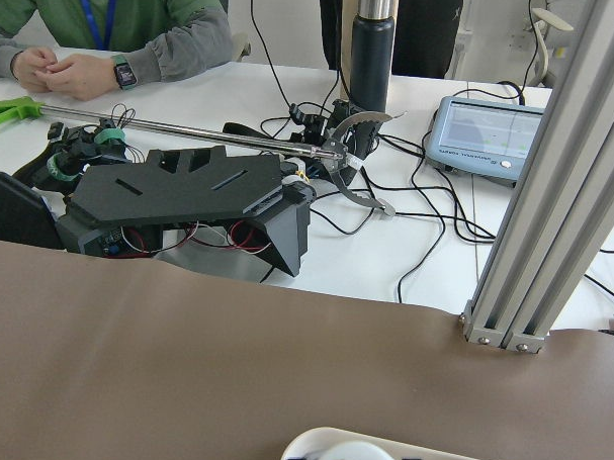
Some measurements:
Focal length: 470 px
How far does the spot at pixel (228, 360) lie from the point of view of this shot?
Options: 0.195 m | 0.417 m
0.417 m
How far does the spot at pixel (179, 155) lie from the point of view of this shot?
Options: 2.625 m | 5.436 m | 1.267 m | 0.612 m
0.612 m
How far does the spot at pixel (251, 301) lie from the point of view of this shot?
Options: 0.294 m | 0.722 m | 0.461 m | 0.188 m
0.461 m
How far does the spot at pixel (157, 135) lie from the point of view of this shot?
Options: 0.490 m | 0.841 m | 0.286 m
0.841 m
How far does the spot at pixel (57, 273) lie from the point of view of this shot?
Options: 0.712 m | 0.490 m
0.490 m
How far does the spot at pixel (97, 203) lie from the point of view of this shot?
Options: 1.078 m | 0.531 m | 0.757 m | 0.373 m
0.531 m
